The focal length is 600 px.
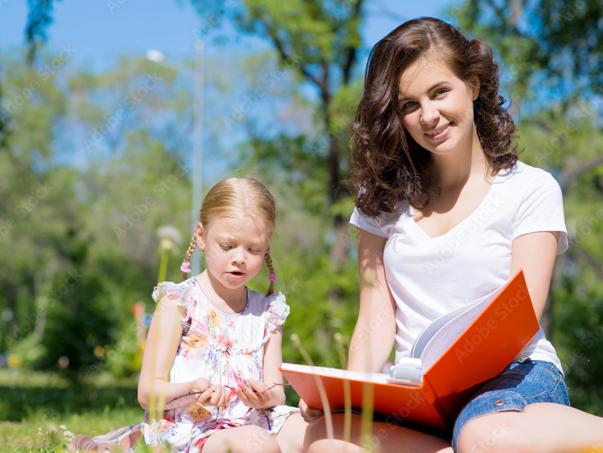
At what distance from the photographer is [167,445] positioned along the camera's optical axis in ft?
4.30

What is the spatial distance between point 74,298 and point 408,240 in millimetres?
6292

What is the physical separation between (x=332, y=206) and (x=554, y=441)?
8785 mm

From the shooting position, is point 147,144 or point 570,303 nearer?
point 570,303

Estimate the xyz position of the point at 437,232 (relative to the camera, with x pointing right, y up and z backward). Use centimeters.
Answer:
(51, -2, -229)

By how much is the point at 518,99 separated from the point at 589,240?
12.6 m

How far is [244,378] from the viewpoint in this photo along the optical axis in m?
2.31

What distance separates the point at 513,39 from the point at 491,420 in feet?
31.4

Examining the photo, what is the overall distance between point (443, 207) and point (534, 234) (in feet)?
1.34

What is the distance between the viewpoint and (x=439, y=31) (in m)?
2.31

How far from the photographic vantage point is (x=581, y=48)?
28.8ft

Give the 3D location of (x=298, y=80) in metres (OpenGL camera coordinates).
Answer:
(-0.05, 2.91, -12.05)

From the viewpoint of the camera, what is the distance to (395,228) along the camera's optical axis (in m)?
2.40

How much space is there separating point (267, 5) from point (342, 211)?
396cm

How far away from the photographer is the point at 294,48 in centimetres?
1145

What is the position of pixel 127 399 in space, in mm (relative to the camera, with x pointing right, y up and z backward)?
(-1651, -1644, -5741)

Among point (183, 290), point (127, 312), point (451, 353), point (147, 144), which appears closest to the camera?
point (451, 353)

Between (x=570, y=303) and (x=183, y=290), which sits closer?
(x=183, y=290)

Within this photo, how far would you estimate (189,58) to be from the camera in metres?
25.8

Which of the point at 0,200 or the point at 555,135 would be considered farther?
the point at 0,200

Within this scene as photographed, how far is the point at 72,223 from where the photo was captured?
77.3 ft

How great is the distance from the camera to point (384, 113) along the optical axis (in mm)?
2399

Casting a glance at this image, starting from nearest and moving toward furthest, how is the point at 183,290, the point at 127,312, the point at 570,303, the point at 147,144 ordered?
the point at 183,290 < the point at 570,303 < the point at 127,312 < the point at 147,144
